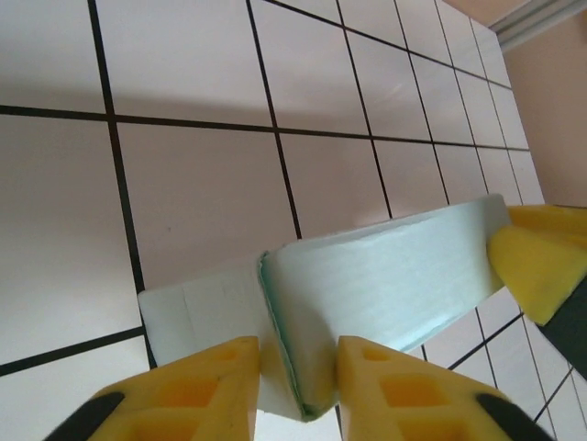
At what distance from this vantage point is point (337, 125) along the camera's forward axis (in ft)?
0.906

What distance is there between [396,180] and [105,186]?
228 mm

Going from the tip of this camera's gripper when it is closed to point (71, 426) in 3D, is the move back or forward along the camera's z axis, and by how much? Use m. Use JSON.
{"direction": "back", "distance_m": 0.039}

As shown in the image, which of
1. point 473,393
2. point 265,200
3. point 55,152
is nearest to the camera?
point 473,393

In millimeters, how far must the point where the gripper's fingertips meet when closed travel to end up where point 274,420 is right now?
121

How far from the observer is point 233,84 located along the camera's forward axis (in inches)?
8.75

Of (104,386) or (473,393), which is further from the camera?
(104,386)

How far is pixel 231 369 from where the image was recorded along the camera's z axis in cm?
7.3

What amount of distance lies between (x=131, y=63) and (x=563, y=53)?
2.162 feet

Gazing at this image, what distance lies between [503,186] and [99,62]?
1.515 feet

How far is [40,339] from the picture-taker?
0.138 meters

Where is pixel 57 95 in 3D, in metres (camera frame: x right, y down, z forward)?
(-0.104, -0.056, 0.159)

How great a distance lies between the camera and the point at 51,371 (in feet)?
0.452

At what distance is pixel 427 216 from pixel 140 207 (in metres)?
0.128

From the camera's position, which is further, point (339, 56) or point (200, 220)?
point (339, 56)

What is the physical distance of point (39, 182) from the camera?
0.148 metres

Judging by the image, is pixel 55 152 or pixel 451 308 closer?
pixel 451 308

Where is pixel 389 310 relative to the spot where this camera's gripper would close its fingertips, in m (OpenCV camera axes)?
(0.027, -0.008, 0.013)

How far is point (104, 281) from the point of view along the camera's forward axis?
15.5 cm

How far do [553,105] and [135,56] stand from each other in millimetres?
642

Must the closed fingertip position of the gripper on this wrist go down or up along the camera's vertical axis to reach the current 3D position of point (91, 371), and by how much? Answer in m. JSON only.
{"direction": "down", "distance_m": 0.026}

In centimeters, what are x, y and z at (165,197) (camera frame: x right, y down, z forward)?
(-6.3, -1.3, 18.0)

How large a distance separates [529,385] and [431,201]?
23.4 cm

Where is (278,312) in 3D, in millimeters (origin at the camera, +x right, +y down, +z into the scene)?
(-3, 21, 84)

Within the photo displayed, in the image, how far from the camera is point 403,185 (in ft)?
1.030

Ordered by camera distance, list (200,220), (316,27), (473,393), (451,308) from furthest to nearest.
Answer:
1. (316,27)
2. (200,220)
3. (451,308)
4. (473,393)

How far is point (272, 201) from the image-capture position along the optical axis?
222mm
